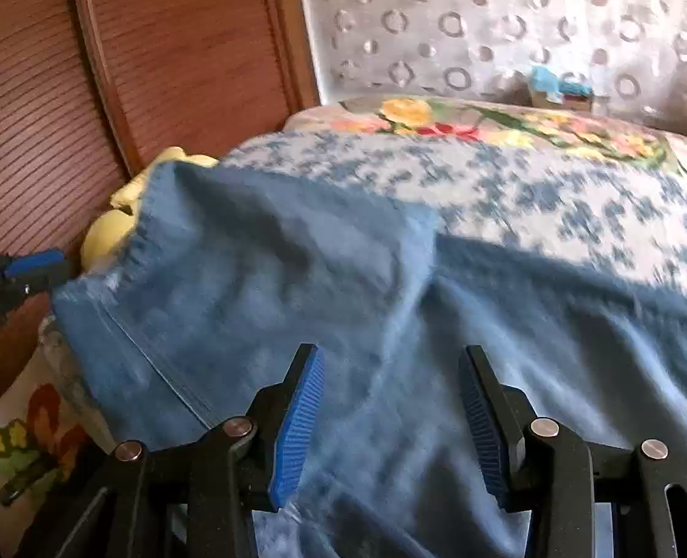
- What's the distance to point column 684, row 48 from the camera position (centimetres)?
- 99.6 cm
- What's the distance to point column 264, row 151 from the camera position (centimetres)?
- 55.0 cm
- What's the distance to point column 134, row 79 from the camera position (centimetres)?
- 75.8 cm
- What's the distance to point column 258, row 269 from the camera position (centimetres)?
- 29.0 cm
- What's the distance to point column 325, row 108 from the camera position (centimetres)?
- 128.2 cm
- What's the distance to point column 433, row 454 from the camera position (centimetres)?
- 18.4 cm
